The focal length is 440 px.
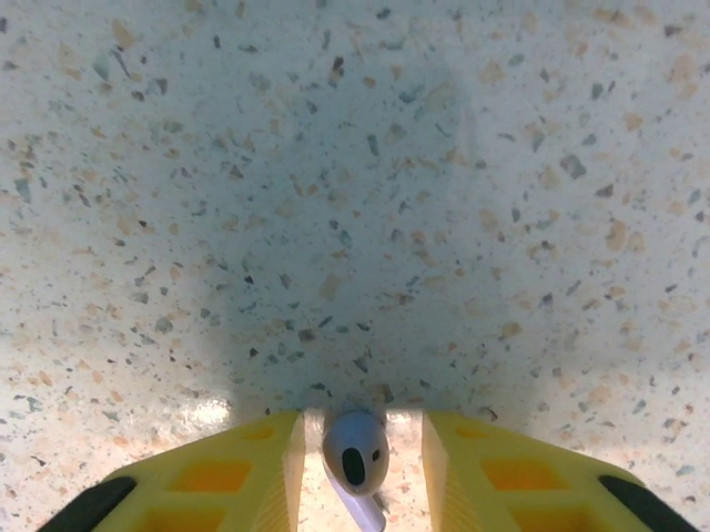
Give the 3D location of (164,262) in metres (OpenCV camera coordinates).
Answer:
(-0.037, -0.002, 0.084)

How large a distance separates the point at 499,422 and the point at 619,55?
0.072m

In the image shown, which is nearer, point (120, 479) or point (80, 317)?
point (120, 479)

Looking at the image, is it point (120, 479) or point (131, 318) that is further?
point (131, 318)

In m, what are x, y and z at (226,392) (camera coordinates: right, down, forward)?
(-0.027, 0.026, 0.092)

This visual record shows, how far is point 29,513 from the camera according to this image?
0.337 ft

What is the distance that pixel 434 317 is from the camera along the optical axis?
3.37 inches

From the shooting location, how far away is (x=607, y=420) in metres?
0.091

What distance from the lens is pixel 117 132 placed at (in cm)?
7.7

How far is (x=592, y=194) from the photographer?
0.256 ft

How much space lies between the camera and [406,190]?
0.258 feet

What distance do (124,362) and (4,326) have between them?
2.5cm

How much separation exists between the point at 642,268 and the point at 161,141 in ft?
0.302

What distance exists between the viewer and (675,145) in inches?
2.96

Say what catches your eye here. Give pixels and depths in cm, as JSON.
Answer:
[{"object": "pale earbud", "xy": [355, 450], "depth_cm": 7.9}]

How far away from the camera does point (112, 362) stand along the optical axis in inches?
3.56

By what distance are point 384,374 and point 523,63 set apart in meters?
0.063

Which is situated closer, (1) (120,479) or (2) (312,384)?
(1) (120,479)
